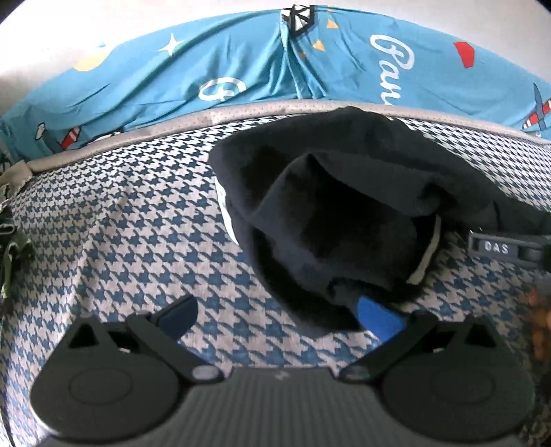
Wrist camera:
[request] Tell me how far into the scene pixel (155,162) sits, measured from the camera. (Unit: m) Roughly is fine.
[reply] Somewhere near 0.31 m.
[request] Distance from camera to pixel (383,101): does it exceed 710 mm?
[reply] No
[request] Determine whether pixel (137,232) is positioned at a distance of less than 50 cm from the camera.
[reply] Yes
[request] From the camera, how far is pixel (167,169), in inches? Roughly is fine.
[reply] I'd estimate 12 in.
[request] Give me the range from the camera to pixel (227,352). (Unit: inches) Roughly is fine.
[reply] 7 in, roughly.
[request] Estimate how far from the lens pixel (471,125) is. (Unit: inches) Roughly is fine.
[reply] About 14 in.
